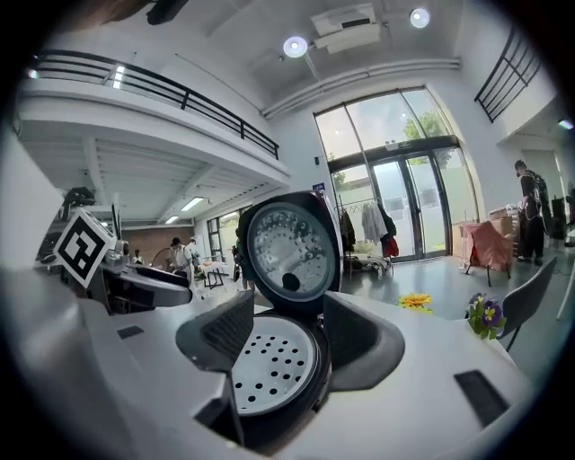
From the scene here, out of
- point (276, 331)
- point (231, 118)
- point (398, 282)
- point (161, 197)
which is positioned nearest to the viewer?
point (276, 331)

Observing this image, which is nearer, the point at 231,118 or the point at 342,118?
the point at 231,118

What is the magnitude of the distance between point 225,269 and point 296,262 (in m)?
5.423

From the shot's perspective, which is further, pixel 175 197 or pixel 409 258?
pixel 175 197

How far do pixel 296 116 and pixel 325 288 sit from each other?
458.5 cm

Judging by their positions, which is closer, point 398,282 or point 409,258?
point 398,282

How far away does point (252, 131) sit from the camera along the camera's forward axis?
279.6 cm

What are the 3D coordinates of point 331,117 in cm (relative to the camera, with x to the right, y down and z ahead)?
(121.5, -307.3, 306.0)

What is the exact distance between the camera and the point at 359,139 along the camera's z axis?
2.767m

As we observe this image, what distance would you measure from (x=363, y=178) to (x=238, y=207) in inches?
159.08

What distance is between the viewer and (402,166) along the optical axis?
7.770 ft

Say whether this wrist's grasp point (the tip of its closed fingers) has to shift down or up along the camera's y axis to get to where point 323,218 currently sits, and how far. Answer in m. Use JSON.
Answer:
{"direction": "up", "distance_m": 0.069}

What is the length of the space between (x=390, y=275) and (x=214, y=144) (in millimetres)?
3645

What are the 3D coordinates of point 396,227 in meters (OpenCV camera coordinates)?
(2.422, -0.008, 2.540)

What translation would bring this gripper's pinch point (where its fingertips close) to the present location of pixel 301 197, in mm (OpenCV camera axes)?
(32, -108, 129)

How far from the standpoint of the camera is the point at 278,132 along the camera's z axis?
11.827 feet

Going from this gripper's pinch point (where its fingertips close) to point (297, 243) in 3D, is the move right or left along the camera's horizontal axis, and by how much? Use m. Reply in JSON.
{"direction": "right", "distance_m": 0.029}

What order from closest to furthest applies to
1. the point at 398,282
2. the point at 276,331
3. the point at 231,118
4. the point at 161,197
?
the point at 276,331 < the point at 398,282 < the point at 231,118 < the point at 161,197

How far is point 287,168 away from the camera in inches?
129.44

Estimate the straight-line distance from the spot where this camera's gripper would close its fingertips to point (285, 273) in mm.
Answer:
213

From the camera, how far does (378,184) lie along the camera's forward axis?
8.842 ft

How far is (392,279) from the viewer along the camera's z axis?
193.1 cm

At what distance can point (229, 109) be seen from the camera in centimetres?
230.1

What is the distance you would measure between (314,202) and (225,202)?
514.3 cm

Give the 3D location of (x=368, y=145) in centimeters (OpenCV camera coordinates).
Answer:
(195.7, -197.1, 268.8)

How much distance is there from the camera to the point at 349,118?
2.818 meters

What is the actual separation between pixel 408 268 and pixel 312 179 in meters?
2.893
